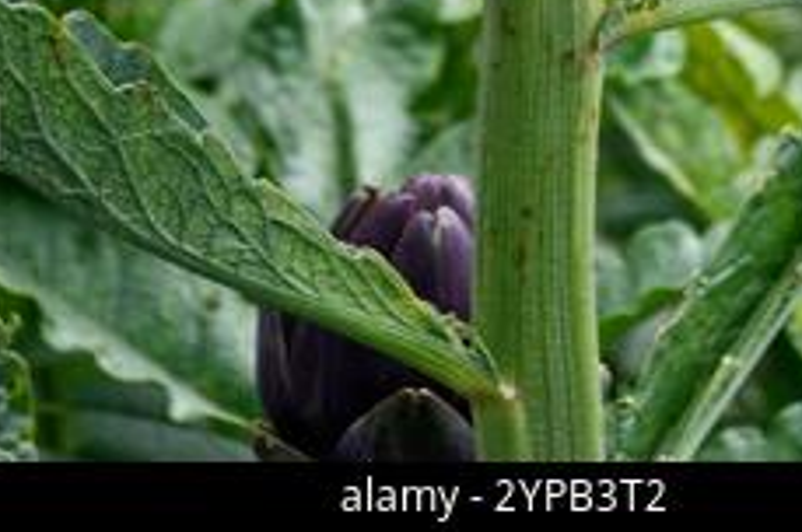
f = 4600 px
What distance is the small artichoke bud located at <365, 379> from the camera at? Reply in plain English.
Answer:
71.8 cm from the camera.
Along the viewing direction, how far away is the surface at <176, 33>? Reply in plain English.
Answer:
Its depth is about 90.1 cm.
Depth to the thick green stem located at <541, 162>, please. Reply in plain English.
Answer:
I'd estimate 66.8 cm.
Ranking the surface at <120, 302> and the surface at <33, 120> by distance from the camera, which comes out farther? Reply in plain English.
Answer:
The farther one is the surface at <120, 302>.
